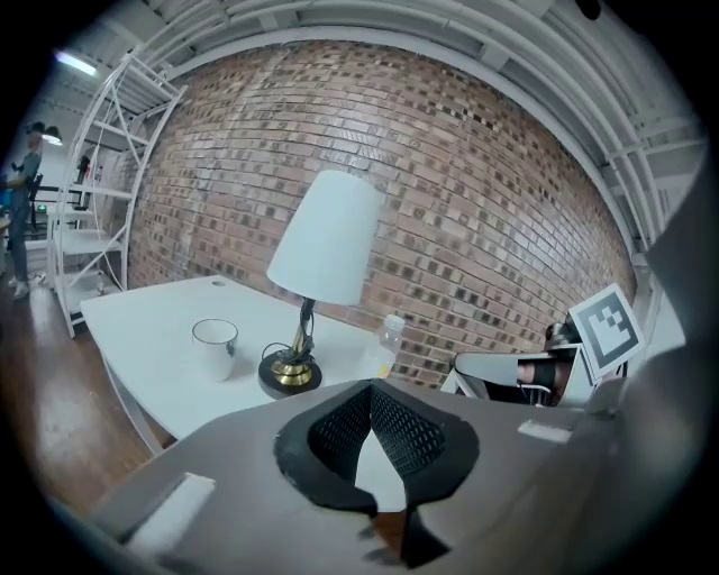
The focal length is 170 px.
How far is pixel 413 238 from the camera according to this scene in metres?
0.652

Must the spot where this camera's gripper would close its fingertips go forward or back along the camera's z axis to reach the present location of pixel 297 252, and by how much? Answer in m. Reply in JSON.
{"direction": "forward", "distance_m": 0.096}

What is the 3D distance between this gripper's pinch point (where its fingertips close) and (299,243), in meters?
0.174

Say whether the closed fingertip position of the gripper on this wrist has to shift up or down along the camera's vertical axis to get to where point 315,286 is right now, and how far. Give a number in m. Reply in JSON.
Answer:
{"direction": "up", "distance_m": 0.056}

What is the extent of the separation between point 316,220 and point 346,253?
0.058 metres

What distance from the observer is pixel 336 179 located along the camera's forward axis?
204mm

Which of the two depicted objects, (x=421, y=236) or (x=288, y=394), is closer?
(x=288, y=394)

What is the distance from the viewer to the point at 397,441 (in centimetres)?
7.4

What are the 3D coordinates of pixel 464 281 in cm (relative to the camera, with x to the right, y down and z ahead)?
(44.2, -3.3, 67.7)

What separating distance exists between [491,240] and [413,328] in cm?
53.5

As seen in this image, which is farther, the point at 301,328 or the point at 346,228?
the point at 301,328

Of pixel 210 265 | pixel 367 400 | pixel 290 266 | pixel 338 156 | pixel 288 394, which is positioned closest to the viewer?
pixel 367 400

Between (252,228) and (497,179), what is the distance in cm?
115.5

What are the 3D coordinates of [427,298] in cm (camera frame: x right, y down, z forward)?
(27.1, 4.0, 69.1)

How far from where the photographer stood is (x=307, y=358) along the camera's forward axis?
30.4cm

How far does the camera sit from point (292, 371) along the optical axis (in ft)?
0.933

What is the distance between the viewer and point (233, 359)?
24.0 cm

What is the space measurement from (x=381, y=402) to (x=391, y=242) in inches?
24.69

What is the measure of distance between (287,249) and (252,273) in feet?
2.015

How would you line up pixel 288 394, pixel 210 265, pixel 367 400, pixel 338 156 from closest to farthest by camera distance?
pixel 367 400
pixel 288 394
pixel 338 156
pixel 210 265

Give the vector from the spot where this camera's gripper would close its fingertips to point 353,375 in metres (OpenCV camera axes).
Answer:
(-0.034, 0.170, 0.296)

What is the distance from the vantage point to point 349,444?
7.8 centimetres

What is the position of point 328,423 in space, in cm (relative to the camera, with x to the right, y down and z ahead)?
(-1.6, 6.3, 6.6)

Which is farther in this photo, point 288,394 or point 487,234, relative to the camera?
point 487,234

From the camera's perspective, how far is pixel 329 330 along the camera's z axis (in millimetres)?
600

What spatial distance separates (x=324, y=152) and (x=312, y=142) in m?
0.080

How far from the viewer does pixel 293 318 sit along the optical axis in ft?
1.932
